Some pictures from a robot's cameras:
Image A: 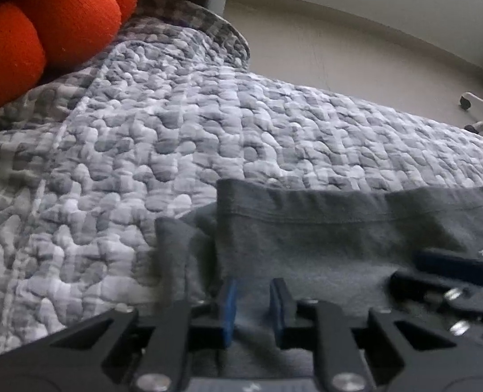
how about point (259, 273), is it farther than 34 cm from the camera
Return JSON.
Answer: {"result": false}
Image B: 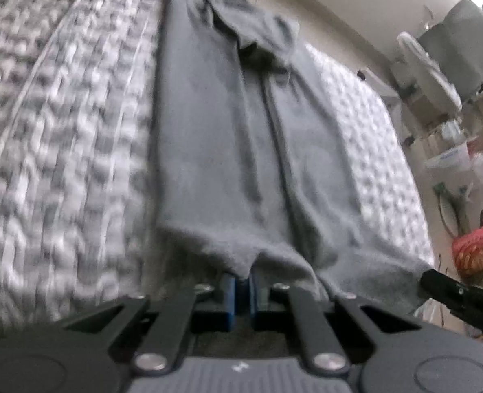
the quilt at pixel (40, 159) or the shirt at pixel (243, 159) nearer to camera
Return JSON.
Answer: {"result": "quilt"}
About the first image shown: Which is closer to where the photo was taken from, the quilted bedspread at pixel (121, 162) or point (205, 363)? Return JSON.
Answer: {"result": "point (205, 363)"}
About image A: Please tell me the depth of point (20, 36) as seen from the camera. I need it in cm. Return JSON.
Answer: {"result_cm": 25}
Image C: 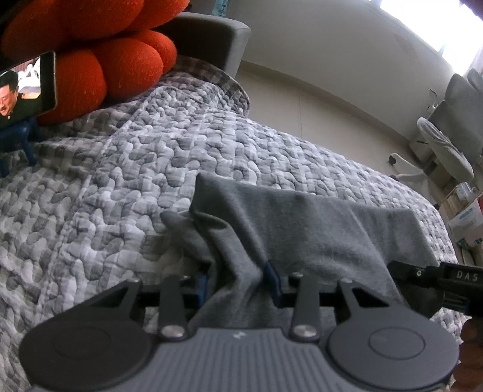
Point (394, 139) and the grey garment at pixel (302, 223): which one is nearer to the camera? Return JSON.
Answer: {"result": "grey garment at pixel (302, 223)"}
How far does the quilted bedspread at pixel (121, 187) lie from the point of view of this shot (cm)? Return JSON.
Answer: {"result_cm": 19}
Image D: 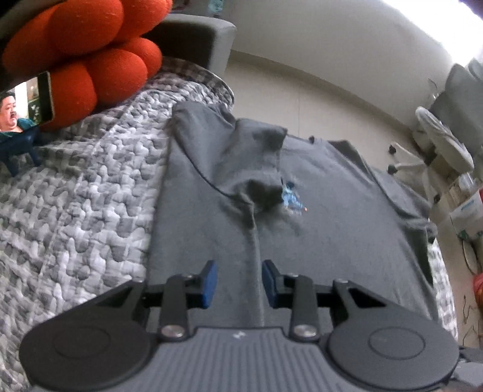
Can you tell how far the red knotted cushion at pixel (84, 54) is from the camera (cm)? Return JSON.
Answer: {"result_cm": 25}
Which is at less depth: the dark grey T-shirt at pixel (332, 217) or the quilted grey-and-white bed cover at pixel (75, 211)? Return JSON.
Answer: {"result": "quilted grey-and-white bed cover"}
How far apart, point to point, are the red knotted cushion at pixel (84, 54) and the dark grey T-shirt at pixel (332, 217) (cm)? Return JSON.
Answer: {"result_cm": 49}
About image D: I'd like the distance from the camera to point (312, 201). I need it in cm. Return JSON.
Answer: {"result_cm": 29}
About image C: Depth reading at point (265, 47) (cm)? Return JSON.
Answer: {"result_cm": 158}
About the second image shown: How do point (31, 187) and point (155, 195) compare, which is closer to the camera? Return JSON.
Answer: {"result": "point (31, 187)"}
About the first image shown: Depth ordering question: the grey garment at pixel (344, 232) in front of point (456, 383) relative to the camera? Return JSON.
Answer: {"result": false}
